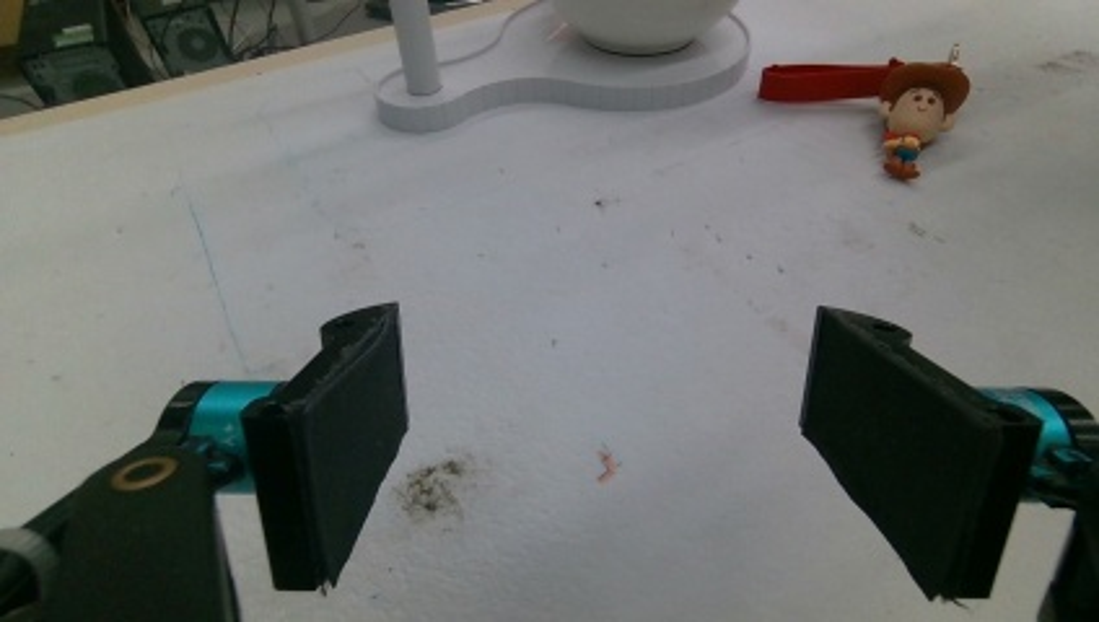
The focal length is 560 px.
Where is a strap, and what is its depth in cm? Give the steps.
Location: (791, 84)
Endpoints: (760, 85), (881, 80)
Span in pixels = sqrt((881 - 760)**2 + (85 - 80)**2) = 121 px
Physical span ~ 6.6 cm
Depth = focal length * physical span / span in pixels = 560 * 6.6 / 121 = 30.5 cm
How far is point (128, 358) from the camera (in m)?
0.215
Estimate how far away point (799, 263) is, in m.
0.244
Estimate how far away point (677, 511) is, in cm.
17.1
